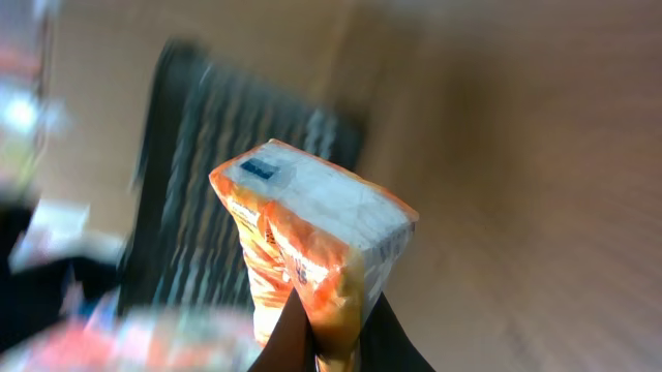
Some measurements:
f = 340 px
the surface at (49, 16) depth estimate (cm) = 76.9
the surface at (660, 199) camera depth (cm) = 14.8
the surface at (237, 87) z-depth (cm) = 43.0
